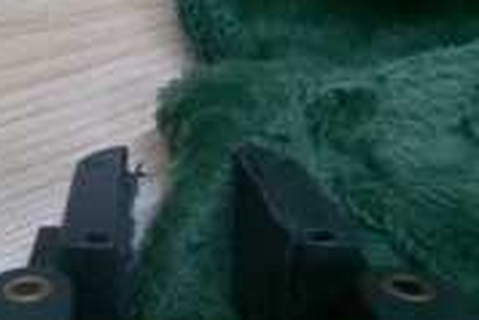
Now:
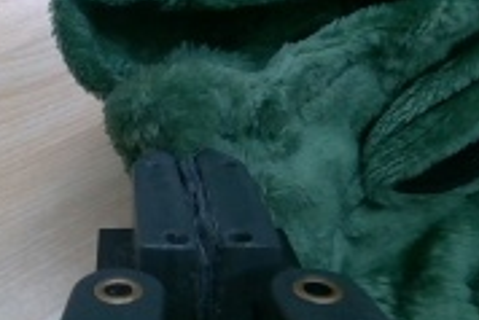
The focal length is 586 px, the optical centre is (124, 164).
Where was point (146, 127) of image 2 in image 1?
moved
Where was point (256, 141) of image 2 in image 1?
moved
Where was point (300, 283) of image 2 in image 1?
on the gripper
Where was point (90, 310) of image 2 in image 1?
on the gripper
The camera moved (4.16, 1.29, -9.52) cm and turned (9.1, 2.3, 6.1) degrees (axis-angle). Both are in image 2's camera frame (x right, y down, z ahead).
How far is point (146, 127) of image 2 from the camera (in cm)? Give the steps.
Match in image 1: it moved, so can't triangulate
Estimated depth ~ 11.0 cm
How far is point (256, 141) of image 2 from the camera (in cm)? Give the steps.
Match in image 1: it moved, so can't triangulate
Estimated depth ~ 11.9 cm
